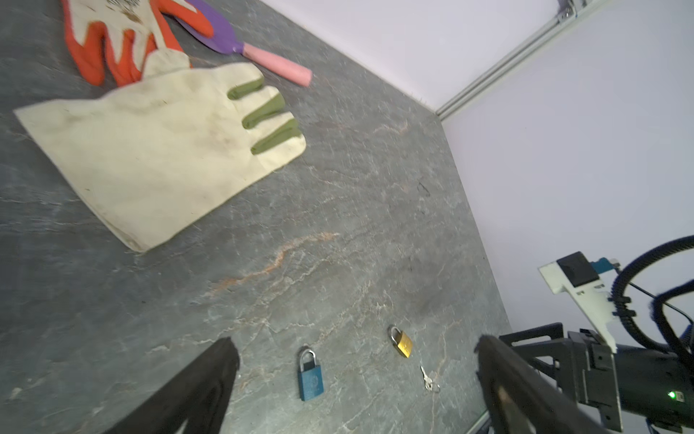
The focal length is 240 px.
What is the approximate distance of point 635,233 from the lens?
51.1 centimetres

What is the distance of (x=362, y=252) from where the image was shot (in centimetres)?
37.7

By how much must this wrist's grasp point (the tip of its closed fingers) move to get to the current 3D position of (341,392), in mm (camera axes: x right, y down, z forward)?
(-11, 141, 186)

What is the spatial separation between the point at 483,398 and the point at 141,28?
0.704m

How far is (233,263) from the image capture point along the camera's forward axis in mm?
255

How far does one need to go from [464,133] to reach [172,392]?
0.870 meters

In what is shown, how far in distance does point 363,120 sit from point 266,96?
0.725 feet

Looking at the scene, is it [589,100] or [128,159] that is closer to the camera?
[128,159]

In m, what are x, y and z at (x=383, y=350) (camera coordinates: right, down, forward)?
(0.044, 0.178, 0.338)

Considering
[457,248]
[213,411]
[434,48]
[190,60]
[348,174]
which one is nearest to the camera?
[213,411]

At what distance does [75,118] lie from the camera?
19.2 cm

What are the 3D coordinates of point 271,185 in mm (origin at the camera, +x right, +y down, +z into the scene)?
(-104, -34, 316)

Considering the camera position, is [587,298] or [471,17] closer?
[587,298]

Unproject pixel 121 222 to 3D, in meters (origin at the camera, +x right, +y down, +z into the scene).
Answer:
(-0.193, 0.007, 0.204)

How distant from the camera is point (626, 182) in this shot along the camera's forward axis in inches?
20.80

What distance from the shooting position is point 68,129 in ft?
0.621

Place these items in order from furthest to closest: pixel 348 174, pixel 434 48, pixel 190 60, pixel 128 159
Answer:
pixel 434 48
pixel 348 174
pixel 190 60
pixel 128 159

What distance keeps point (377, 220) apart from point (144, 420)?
0.384m

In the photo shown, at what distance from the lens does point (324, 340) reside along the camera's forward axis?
0.290 meters

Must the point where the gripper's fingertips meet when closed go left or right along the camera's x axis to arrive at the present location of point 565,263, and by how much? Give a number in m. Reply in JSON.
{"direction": "right", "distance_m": 0.240}

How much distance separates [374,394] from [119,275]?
294mm

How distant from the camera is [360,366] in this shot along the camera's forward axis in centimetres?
30.7

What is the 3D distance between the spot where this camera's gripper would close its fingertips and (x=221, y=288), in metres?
0.195

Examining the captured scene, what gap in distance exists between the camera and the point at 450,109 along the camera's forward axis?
0.814m

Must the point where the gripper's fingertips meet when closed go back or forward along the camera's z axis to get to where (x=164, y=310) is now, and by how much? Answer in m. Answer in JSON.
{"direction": "forward", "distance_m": 0.114}

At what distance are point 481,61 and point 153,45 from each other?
773 mm

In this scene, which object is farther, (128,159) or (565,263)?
(565,263)
